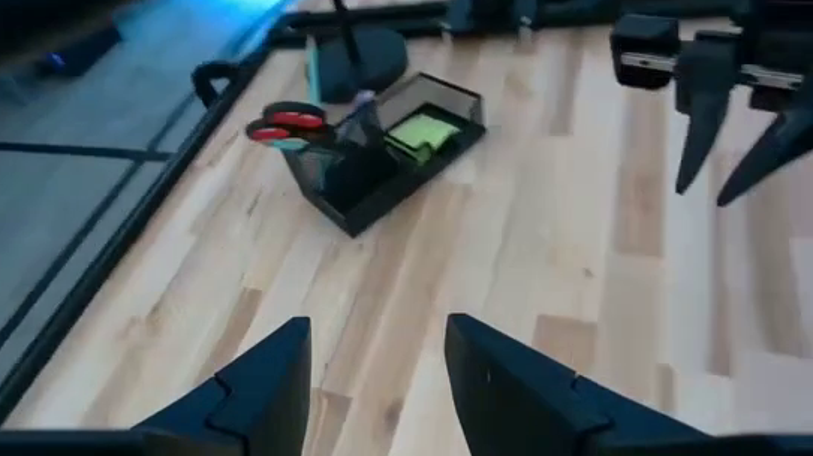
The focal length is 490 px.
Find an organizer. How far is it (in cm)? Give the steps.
Pixel: (361, 174)
Edges: (309, 199), (481, 99)
Span in pixels = √((481 - 309)² + (199 - 99)²) = 199 px
Physical span ≈ 23.3 cm
Depth = focal length · physical span / span in pixels = 490 · 23.3 / 199 = 57.4 cm
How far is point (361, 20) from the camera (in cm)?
80.7
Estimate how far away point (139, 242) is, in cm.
62.5
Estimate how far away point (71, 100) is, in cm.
304.9
